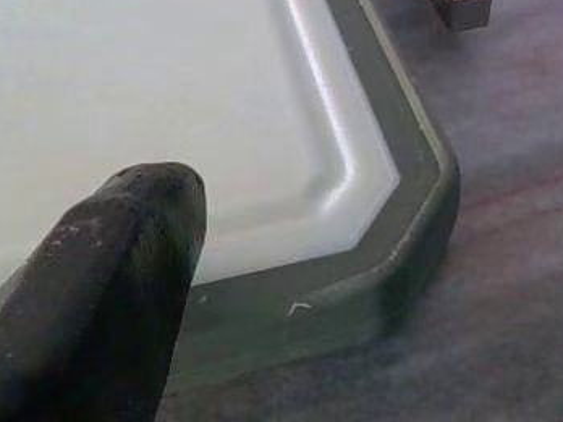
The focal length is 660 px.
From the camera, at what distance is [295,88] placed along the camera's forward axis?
0.138 meters

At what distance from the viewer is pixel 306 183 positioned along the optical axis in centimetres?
12.2

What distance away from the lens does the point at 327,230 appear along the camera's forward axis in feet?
0.376

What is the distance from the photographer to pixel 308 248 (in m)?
0.113

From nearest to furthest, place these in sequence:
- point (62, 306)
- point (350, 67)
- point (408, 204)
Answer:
point (62, 306)
point (408, 204)
point (350, 67)

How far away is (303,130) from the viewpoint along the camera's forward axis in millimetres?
130

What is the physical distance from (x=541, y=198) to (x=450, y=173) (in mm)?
31

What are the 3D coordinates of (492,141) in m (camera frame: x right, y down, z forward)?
(0.050, -0.016, 0.150)

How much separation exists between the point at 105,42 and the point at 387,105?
0.219 feet

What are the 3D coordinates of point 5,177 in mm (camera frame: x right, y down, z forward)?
(-51, -7, 129)

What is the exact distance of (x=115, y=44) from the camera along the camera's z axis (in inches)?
5.97

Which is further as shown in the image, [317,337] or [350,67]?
[350,67]

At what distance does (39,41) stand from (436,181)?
97mm

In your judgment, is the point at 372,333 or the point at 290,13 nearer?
the point at 372,333

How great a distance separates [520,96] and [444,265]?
5.5 cm

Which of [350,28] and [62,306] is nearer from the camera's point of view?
[62,306]

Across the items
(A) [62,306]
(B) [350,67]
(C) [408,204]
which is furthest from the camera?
(B) [350,67]

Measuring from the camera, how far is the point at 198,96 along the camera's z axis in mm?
139

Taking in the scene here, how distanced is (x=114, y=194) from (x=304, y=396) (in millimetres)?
54

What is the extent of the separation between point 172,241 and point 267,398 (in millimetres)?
43

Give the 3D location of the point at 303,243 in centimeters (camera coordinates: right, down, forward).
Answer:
(0.4, 0.5, 11.4)

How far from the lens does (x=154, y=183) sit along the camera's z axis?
0.091 m

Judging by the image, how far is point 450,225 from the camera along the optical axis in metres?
0.127
